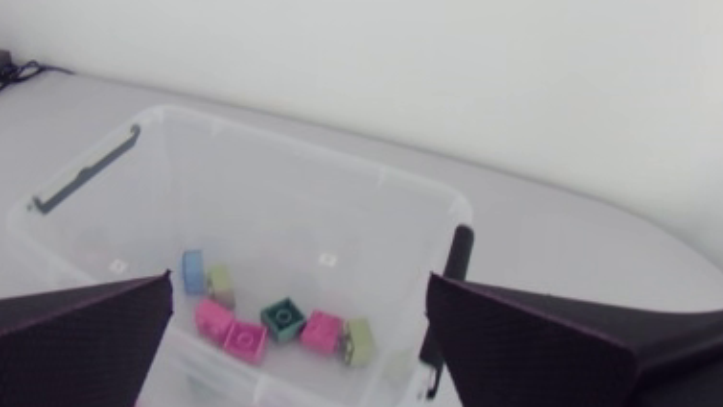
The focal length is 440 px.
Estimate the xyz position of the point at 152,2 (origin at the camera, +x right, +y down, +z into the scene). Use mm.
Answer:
(-351, -343, 627)

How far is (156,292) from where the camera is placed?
0.090m

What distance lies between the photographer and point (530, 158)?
64.5 centimetres

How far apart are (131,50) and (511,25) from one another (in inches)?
25.84

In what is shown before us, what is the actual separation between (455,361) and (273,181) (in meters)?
0.271

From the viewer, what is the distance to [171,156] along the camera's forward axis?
36.4 centimetres

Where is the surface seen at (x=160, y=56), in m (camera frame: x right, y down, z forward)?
(-0.356, -0.262, 0.690)

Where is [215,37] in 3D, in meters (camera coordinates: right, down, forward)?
(-0.234, -0.271, 0.646)

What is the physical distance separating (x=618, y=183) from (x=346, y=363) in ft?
1.734

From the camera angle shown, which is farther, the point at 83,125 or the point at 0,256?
the point at 83,125

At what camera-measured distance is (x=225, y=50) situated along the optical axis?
2.158 ft

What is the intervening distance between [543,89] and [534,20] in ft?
0.335

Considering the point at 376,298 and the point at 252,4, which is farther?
the point at 252,4

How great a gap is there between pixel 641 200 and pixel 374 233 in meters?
0.553

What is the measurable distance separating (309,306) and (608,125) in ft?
1.646

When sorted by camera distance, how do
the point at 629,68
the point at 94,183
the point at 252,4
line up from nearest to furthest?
the point at 94,183 → the point at 629,68 → the point at 252,4

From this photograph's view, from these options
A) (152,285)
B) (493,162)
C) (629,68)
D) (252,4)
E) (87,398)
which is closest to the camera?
(87,398)

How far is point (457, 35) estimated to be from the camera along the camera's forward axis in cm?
56.2

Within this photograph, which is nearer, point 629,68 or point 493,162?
point 629,68

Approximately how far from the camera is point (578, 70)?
0.543 m

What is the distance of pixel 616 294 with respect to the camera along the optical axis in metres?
0.488

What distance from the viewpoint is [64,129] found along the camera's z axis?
1.970 feet

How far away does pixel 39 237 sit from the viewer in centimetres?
25.0
